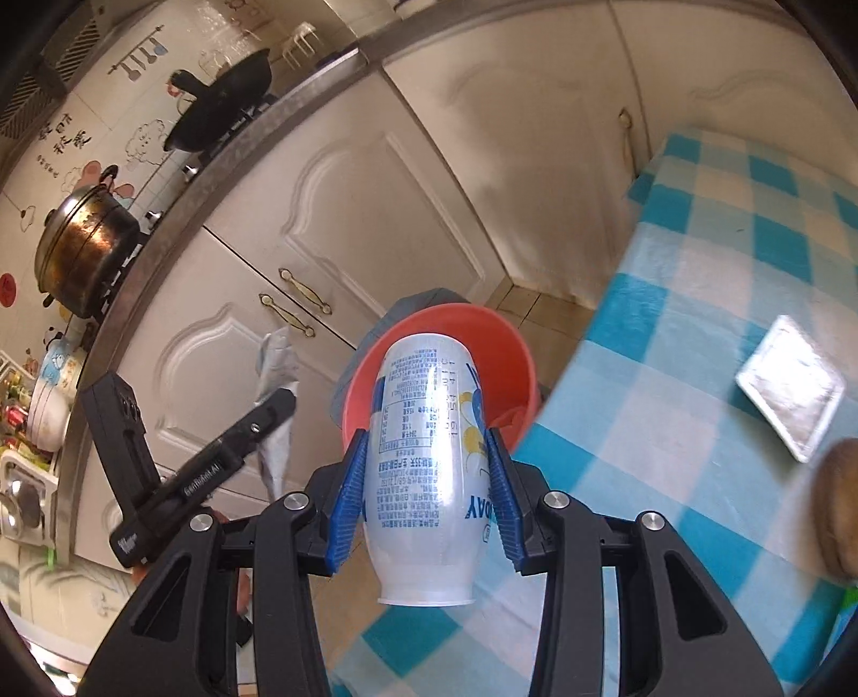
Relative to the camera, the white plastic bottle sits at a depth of 8 cm.
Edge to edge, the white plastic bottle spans 4 cm.
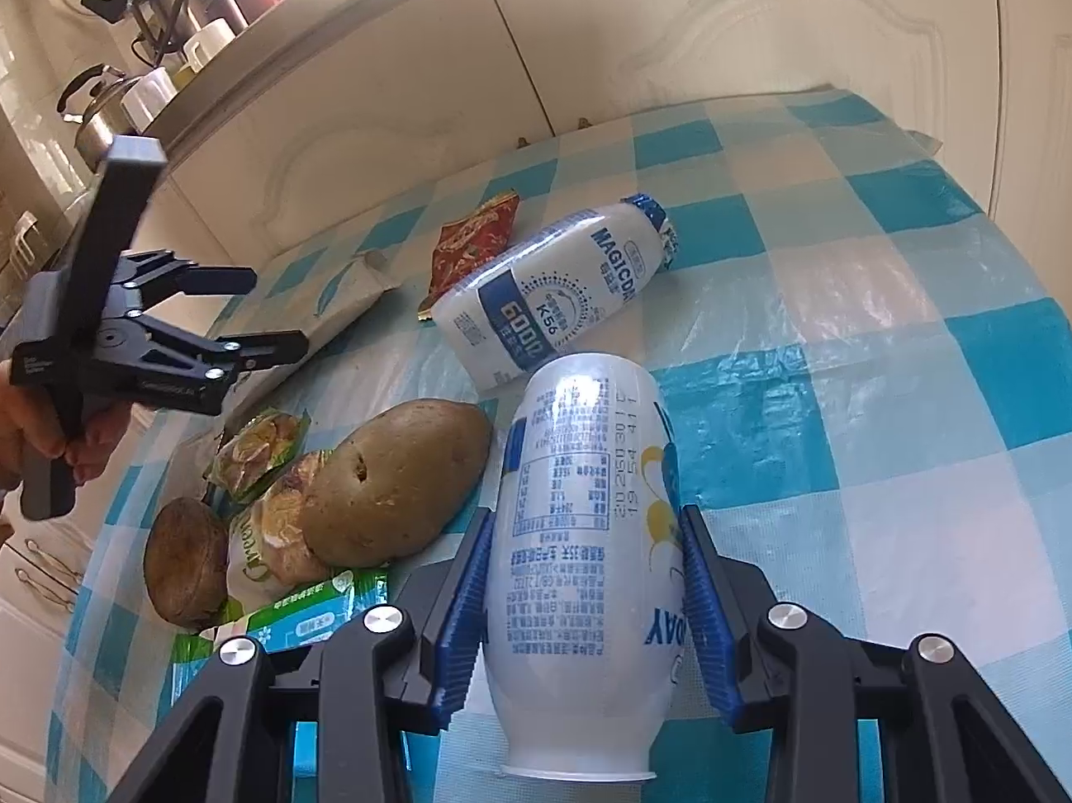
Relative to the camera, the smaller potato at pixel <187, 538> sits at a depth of 17 cm.
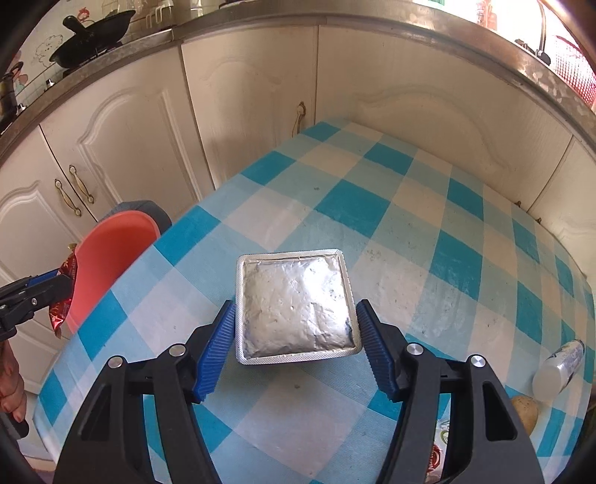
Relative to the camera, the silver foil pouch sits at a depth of 11 cm.
